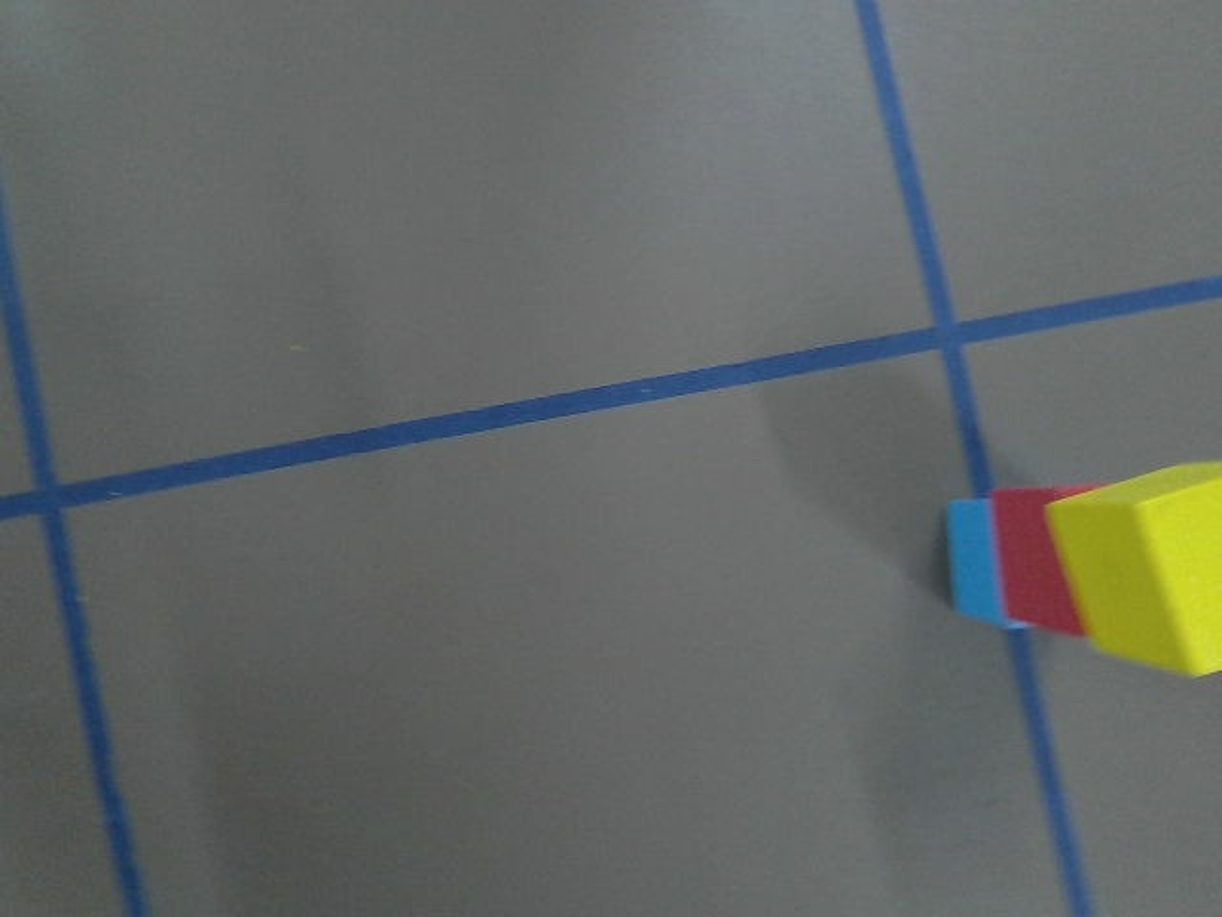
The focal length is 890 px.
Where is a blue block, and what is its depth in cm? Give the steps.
Location: (969, 516)
Edge pixels: (957, 502), (992, 623)
Size in pixels = √((992 - 957)² + (623 - 502)²) = 126 px
Actual size ≈ 5.2 cm
Distance = focal length · actual size / size in pixels = 890 · 5.2 / 126 = 36.7 cm
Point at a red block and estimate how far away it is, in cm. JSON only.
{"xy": [1033, 577], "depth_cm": 30.4}
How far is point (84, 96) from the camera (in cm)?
38.3
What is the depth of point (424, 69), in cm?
38.6
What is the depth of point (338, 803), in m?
0.38
